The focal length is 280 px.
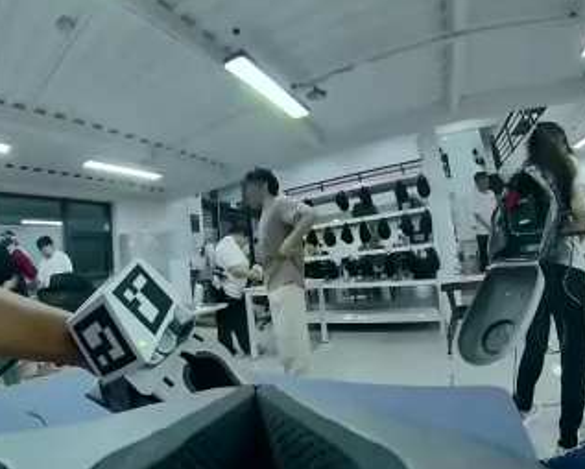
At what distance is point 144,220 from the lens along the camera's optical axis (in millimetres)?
4694

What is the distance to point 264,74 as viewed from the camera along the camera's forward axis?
7.110 ft

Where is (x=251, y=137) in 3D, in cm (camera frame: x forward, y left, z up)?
(392.9, 57.3, 141.9)

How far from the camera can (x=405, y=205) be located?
3376mm

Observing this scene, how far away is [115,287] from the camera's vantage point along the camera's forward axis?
186mm

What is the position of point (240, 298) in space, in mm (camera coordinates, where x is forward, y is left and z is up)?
(2812, 532, -664)

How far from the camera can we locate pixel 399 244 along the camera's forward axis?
334.4 centimetres

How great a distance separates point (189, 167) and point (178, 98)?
1.68 meters

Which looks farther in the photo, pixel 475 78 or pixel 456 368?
pixel 475 78

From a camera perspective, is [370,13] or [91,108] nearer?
[370,13]

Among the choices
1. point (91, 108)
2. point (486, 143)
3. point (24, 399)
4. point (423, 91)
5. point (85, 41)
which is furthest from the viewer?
point (486, 143)

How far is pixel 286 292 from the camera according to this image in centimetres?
174.8

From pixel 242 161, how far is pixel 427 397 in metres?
4.75

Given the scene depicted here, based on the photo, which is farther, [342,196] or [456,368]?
[342,196]

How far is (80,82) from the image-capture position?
2.10m

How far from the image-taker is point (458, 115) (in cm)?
334.2

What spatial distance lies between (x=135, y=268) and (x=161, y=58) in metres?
2.71

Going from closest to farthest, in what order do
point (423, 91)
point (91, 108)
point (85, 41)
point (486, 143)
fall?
point (85, 41) → point (91, 108) → point (423, 91) → point (486, 143)

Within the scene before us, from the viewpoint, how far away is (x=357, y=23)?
2.12 meters

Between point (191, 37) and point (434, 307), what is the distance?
4.00 m

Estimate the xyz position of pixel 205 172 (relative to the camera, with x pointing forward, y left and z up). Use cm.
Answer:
(460.9, 148.0, 108.3)

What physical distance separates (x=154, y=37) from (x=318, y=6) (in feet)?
4.43
